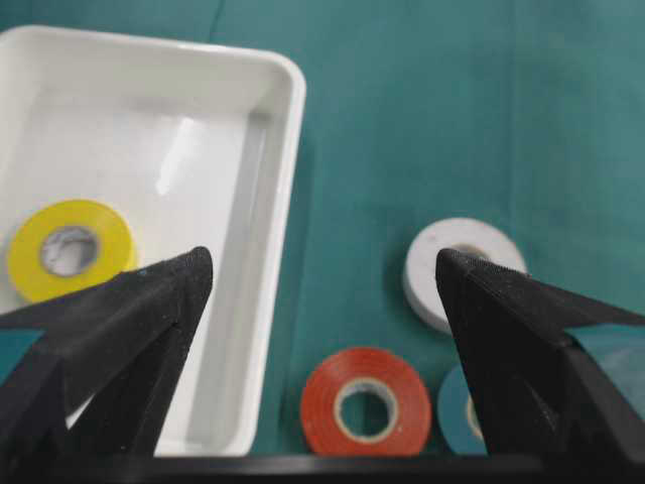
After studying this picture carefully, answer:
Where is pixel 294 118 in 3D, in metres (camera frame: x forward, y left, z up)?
(0.424, 0.012, 0.079)

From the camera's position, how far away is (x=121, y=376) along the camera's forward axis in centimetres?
13.4

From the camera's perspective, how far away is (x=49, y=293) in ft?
1.244

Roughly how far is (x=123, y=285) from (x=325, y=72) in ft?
1.306

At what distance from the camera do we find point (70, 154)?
1.469 ft

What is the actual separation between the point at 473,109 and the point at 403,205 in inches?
4.09

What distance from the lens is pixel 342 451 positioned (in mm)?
349

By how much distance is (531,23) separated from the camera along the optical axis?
53.0 centimetres

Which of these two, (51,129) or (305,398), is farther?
(51,129)

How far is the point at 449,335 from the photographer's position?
403mm

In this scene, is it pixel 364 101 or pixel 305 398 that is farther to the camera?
pixel 364 101

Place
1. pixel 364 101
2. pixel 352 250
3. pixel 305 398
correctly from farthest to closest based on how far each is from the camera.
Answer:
pixel 364 101 > pixel 352 250 > pixel 305 398

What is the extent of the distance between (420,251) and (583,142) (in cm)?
16.9

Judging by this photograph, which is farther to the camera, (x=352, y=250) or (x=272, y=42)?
(x=272, y=42)

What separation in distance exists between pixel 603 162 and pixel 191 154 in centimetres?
29.9

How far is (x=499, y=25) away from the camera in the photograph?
20.75 inches

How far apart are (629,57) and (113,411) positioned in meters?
0.523

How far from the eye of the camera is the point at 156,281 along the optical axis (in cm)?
13.0

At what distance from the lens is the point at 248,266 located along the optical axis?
40.5 centimetres

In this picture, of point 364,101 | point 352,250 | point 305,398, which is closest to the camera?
point 305,398

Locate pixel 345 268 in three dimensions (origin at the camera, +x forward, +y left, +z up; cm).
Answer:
(42.1, -2.1, -2.0)

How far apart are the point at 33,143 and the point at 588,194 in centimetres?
39.5

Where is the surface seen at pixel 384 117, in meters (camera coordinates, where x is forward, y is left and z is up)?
(0.479, -0.054, 0.090)
